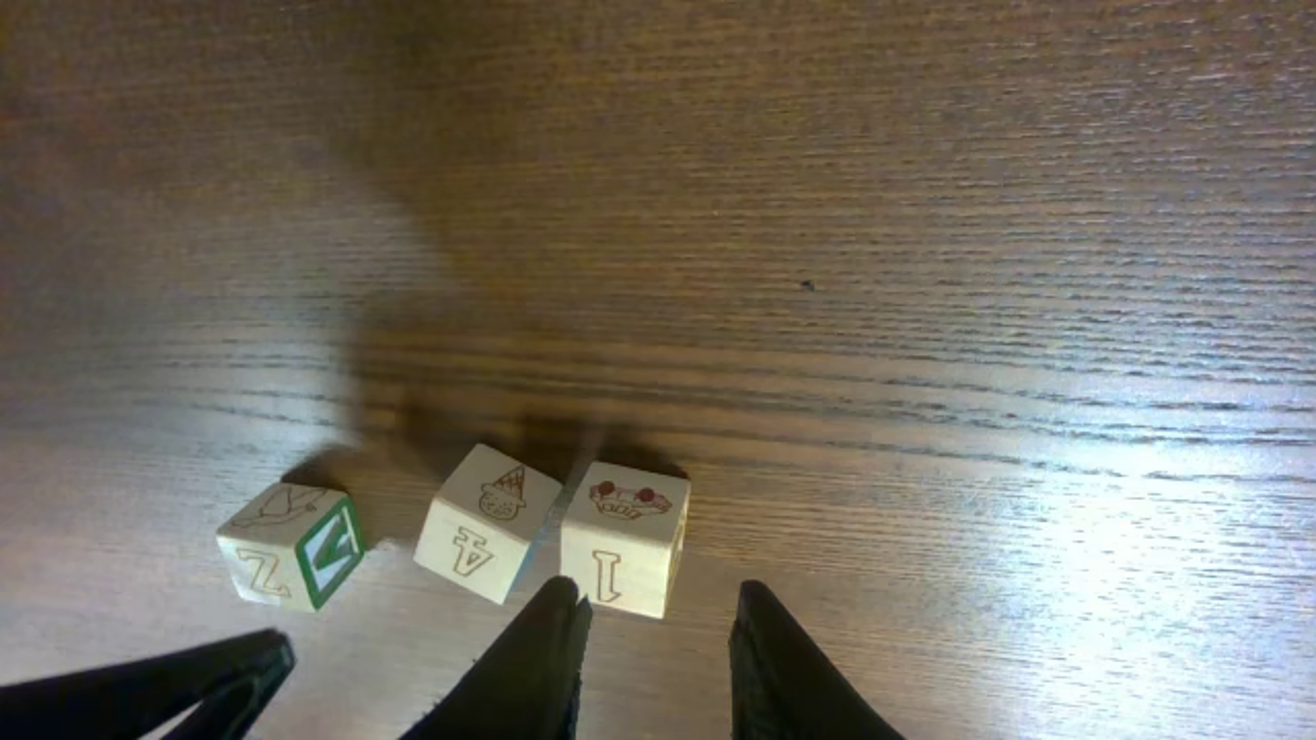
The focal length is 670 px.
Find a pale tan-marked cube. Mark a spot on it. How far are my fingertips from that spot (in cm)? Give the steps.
Where the fingertips would meet: pixel (650, 612), depth ≈ 9.5 cm
Pale tan-marked cube: pixel (490, 504), depth ≈ 19.0 cm
Ahead = object depth - fingertip depth = 19.0 - 9.5 = 9.5 cm
Right of the fingertips ≈ -4.6 cm
Down from the fingertips ≈ 0.4 cm
Distance = sqrt(ahead^2 + right^2 + down^2) = sqrt(9.5^2 + (-4.6)^2 + 0.4^2) = 10.6 cm
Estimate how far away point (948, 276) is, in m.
0.157
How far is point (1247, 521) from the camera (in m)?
0.166
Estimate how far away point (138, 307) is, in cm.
21.9
